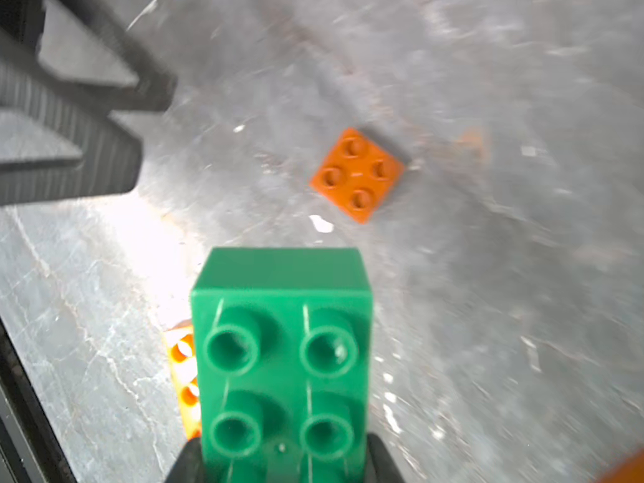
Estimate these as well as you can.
Input: Which one is closer to the lens, the green brick at (282, 304) or the small orange brick at (357, 174), in this image?
Output: The green brick, it seems.
Input: How far from the small orange brick at (357, 174) is the green brick at (282, 304) (cm)?
Output: Around 13.0 cm.
Input: How wide does the hand have to open to take the small orange brick at (357, 174) (cm)?
Output: I'd put it at 3.2 cm.
